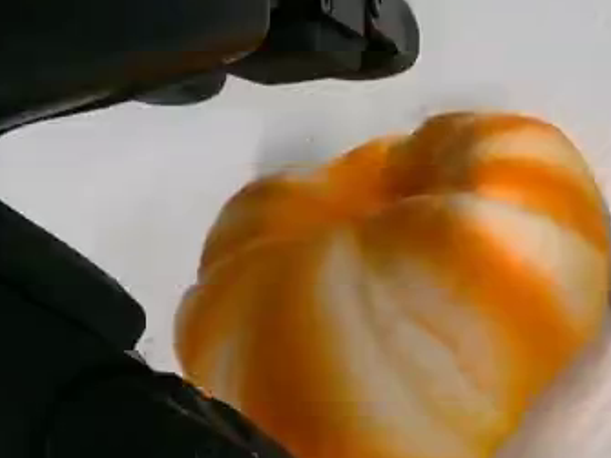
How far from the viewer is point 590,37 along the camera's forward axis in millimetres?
210

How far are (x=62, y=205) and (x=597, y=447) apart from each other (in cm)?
24.8

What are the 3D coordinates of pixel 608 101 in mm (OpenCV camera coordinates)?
(81, -35, 196)

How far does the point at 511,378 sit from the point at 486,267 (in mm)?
23

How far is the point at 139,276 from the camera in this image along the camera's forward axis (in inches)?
10.52

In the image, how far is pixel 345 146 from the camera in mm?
241

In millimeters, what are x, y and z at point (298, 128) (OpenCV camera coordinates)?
(-3, -36, 259)

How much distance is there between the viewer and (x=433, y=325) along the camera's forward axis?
14.2 cm

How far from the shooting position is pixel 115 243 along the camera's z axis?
0.939ft

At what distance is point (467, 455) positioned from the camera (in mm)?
144

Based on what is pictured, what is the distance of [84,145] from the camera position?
1.114 feet

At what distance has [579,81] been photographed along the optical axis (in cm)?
20.4

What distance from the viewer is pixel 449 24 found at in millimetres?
243

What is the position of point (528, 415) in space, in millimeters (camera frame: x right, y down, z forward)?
(51, 43, 166)
